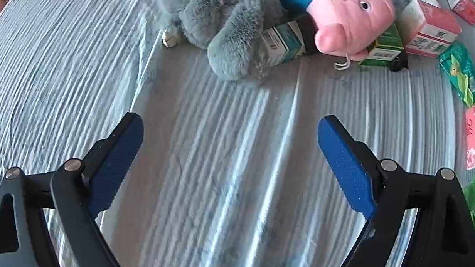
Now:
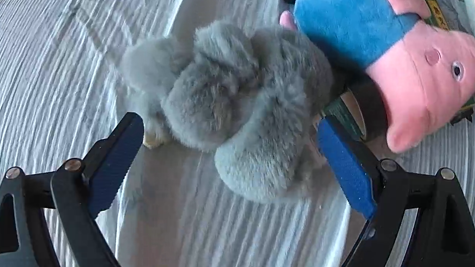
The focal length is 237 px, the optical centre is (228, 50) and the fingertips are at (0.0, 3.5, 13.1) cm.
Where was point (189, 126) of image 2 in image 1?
[196, 21]
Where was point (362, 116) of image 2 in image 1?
[301, 32]
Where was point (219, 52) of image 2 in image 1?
out of view
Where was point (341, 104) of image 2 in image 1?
[287, 26]
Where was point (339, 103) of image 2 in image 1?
[287, 26]
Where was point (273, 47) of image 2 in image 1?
out of view
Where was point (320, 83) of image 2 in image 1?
[273, 9]
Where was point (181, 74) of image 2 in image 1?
out of view
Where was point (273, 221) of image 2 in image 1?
[243, 101]
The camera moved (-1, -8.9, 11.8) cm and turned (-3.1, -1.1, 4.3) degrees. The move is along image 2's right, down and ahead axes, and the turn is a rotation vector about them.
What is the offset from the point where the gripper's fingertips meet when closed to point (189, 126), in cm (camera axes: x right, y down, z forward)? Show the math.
Match in image 1: (196, 21)
Lens distortion: small
Without the rotation = (196, 21) rotated by (3.1, 1.1, -4.3) degrees = (198, 10)
Parallax in y = 10 - 126 = -116 px
Pixels from centre = 10 - 50 = -40 px
Depth = (focal length × move down - pixels from centre × move ahead) / parallax = (237 × (-8.9) - (-40) × 11.8) / (-116) = (-2109.3 - (-472)) / (-116) = -1637.3 / (-116) = 14.1 cm
Right of the camera ≈ -2.4 cm
Down from the camera ≈ 4.7 cm
From the fingertips = (right, down, depth) - fingertips = (-2.4, 4.7, 14.1) - (0.0, 3.5, 13.1) = (-2.4, 1.2, 1.0) cm
Is that point where the fingertips would close? maybe
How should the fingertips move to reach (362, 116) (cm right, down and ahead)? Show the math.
Match in image 1: (301, 32)
Lens distortion: too large to triangulate
Depth ≈ 14.6 cm
Right of the camera ≈ 9.7 cm
Down from the camera ≈ 4.8 cm
From the fingertips = (right, down, depth) - fingertips = (9.7, 4.8, 14.6) - (0.0, 3.5, 13.1) = (9.7, 1.3, 1.5) cm
Is that point where the fingertips would close? no
